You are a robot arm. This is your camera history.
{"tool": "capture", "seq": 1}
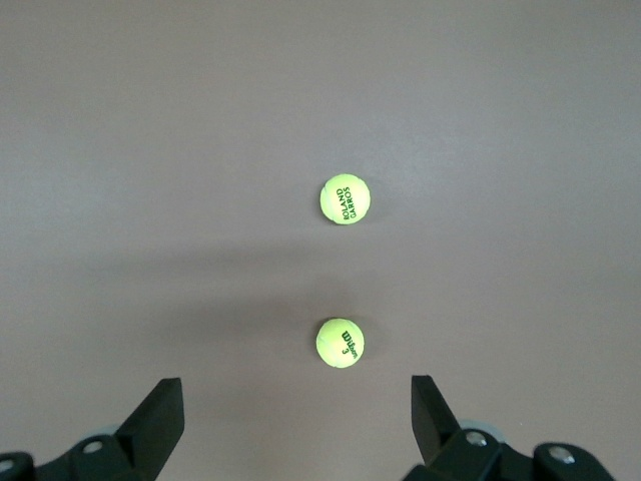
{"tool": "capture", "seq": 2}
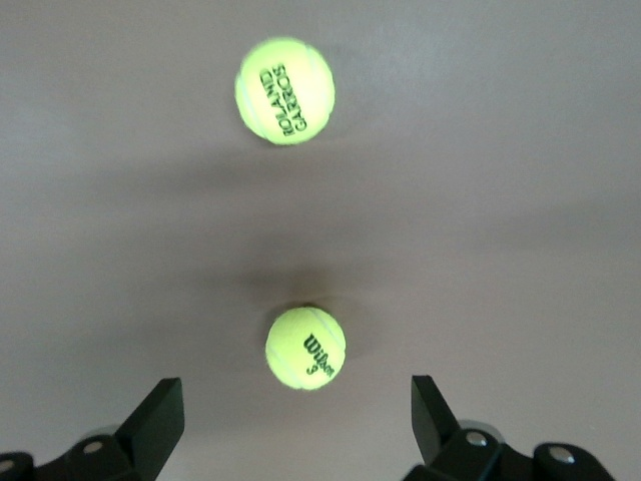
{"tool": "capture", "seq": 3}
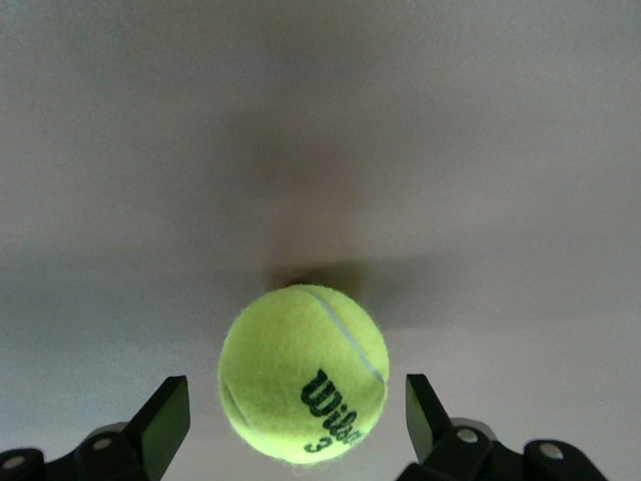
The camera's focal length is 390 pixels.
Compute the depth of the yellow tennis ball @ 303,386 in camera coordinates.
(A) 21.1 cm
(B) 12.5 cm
B
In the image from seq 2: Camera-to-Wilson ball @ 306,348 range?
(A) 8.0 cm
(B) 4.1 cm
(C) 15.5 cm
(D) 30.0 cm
D
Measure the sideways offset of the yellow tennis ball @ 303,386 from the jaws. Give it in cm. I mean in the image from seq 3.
right: 0.4 cm
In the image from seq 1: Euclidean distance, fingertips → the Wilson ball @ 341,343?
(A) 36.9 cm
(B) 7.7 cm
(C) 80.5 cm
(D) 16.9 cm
A
